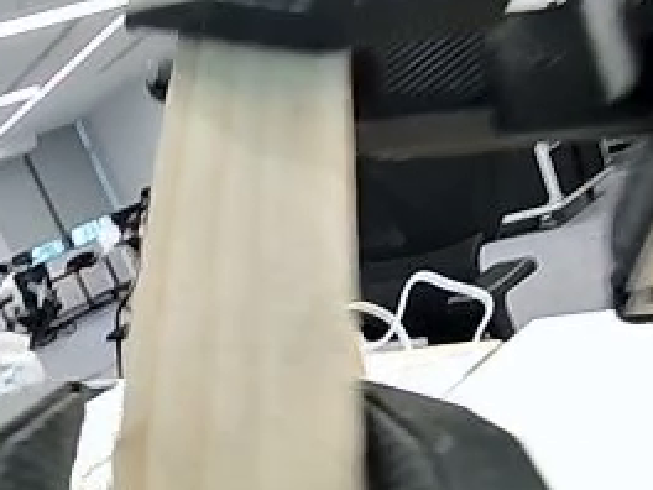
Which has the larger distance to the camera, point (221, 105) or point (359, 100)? Point (359, 100) sits farther back.
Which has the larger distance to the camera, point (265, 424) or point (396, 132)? Point (396, 132) sits farther back.
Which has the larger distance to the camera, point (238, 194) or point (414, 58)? Point (414, 58) sits farther back.
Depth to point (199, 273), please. That's 10.9 centimetres.
